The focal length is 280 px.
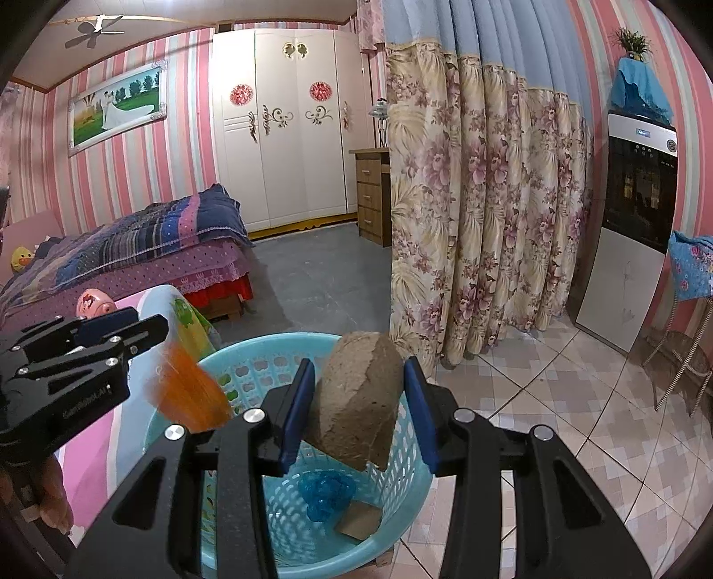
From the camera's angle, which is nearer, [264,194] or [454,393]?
[454,393]

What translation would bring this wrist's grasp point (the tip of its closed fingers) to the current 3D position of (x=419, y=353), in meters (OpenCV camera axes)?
(0.176, 0.138, 0.627)

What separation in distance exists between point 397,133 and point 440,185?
156 mm

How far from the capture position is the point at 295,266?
5.961 ft

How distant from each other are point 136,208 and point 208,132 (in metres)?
1.133

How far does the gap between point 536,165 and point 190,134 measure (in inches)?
119.74

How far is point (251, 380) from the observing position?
28.8 cm

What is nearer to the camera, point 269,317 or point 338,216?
point 269,317

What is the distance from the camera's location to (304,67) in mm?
1904

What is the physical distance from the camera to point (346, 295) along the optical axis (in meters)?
1.421

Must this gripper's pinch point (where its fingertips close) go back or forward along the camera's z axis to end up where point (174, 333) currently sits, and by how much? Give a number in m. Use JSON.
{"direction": "forward", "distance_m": 0.240}

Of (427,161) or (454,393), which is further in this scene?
(454,393)

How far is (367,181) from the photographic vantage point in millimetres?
1962

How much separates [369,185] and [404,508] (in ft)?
6.760

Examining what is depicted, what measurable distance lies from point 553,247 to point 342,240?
5.578 ft

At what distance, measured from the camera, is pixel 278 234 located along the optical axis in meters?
2.505

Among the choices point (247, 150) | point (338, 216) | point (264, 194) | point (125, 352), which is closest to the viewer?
point (125, 352)

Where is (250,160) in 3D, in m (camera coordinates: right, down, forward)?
(-0.945, -1.170, 2.094)

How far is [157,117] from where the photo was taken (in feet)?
6.064

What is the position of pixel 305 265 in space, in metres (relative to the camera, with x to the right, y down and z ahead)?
(-0.348, -0.180, 1.808)

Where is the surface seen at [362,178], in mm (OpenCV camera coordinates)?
(44, -887, 2007)

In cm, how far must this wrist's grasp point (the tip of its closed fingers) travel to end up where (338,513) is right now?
29.8

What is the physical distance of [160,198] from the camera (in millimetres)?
2270

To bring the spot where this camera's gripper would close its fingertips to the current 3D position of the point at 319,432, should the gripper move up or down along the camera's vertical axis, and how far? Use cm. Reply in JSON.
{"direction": "down", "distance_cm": 1.9}

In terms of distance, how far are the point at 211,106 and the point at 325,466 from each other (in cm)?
323.0

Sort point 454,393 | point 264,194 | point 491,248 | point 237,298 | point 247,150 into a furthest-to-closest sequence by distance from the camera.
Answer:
point 264,194
point 247,150
point 237,298
point 454,393
point 491,248

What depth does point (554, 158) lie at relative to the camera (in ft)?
2.067
